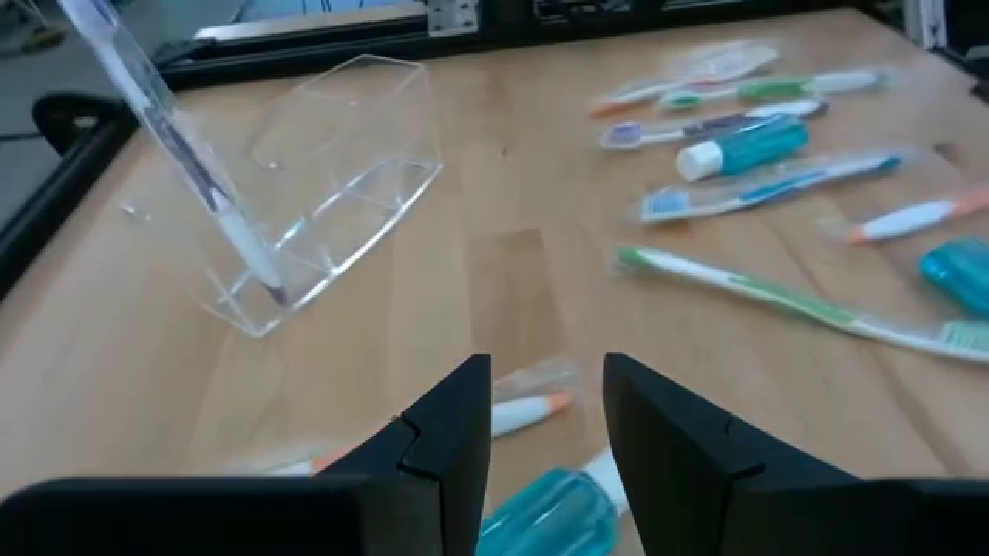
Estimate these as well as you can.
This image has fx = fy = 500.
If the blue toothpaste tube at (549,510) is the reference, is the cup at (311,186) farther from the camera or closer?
Farther.
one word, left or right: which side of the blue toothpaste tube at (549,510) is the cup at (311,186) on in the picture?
Left.
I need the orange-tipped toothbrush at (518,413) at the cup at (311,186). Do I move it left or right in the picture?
Left.
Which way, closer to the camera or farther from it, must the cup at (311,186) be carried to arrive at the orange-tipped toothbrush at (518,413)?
Closer.
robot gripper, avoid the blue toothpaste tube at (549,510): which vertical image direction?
Up.
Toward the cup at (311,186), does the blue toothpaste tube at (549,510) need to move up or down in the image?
Up.
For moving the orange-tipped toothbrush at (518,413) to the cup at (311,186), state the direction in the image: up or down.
Up.
